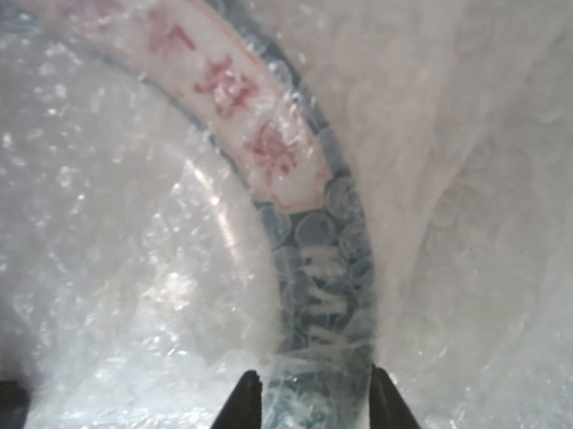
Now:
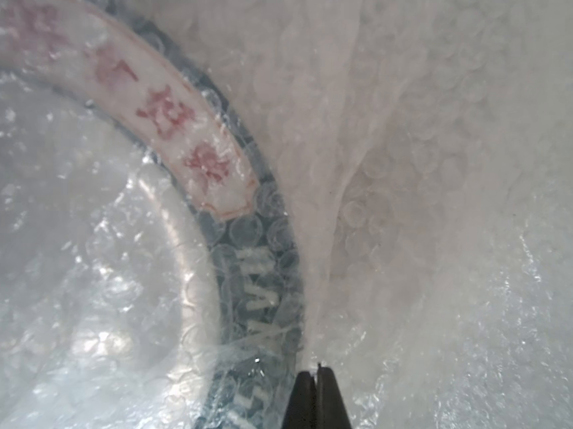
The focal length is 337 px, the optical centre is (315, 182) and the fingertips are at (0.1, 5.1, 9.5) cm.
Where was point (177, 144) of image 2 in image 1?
[239, 127]
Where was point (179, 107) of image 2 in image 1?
[242, 81]
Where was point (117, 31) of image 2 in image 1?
out of view
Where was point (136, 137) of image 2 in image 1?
[194, 117]
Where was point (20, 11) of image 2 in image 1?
out of view
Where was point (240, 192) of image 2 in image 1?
[310, 187]
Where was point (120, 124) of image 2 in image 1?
[176, 101]
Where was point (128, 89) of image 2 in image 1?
[184, 60]
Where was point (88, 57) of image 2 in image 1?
[140, 22]
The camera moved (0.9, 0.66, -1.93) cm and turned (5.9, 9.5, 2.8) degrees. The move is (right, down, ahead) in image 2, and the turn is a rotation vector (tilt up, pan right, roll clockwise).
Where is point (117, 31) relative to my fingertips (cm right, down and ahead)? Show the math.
Same point in image 1: out of view, so can't triangulate
Depth ≈ 8.7 cm
Right of the camera ≈ -5.2 cm
Down from the camera ≈ -3.7 cm
From the fingertips = (right, down, depth) − fingertips = (-5.2, -3.7, 8.7) − (0.1, 5.1, 9.5) = (-5.3, -8.8, -0.8) cm
Between the fingers? no
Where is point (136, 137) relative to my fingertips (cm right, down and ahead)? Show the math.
Same point in image 1: (194, 117)
Lens distortion: small
Without the rotation = (194, 117) rotated by (-5.9, -9.5, -2.8) degrees = (126, 157)
Shift in y = 157 − 137 = 20 px
Pixels from centre = 157 − 182 = -25 px
Depth = (focal length × move down − pixels from centre × move ahead) / shift = (337 × 0.66 − (-25) × (-1.93)) / 20 = (222.42 − 48.25) / 20 = 174.17 / 20 = 8.7 cm
Right of the camera = (x − centre x) × depth / focal length = (136 − 315) × 8.7 / 337 = -4.6 cm
Down from the camera = (y − centre y) × depth / focal length = (137 − 182) × 8.7 / 337 = -1.2 cm
From the fingertips = (right, down, depth) − fingertips = (-4.6, -1.2, 8.7) − (0.1, 5.1, 9.5) = (-4.7, -6.3, -0.8) cm
Between the fingers? no
